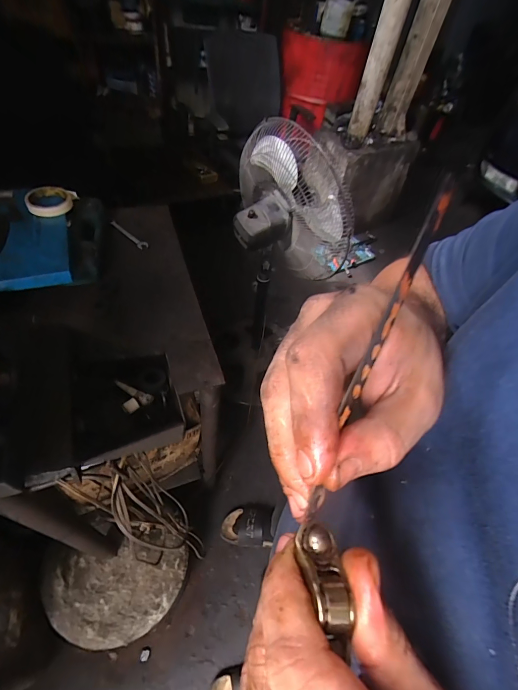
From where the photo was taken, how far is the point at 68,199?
80.2cm

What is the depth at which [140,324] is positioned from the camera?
0.718m

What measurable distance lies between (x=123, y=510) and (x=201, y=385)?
238 millimetres

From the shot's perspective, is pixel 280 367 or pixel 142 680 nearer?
pixel 280 367

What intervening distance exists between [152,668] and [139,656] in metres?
0.050

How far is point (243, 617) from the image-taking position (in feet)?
3.587

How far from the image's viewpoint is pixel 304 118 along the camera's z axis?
82.99 inches

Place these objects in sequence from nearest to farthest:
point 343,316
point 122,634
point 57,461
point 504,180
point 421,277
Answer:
point 343,316, point 57,461, point 421,277, point 122,634, point 504,180

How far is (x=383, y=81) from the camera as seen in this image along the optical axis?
1783 millimetres

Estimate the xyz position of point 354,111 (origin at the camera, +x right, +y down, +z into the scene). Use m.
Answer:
(0.504, -1.239, 1.810)

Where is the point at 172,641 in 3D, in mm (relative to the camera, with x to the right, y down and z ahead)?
(-265, 905, 1041)

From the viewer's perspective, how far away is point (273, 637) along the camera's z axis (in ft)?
0.350

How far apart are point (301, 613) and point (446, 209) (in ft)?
9.448

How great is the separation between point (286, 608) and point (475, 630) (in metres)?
0.147

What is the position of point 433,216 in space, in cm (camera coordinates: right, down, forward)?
(126.4, -93.5, 248.6)

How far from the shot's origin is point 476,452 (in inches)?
7.93

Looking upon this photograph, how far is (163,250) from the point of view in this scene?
0.885 metres

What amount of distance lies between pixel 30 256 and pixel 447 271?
71.5cm

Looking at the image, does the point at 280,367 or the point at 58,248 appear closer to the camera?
the point at 280,367

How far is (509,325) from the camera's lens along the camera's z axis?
8.20 inches

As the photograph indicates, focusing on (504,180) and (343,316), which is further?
(504,180)

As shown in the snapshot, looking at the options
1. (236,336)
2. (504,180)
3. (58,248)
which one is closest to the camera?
(58,248)

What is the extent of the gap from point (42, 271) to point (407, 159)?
7.514 feet
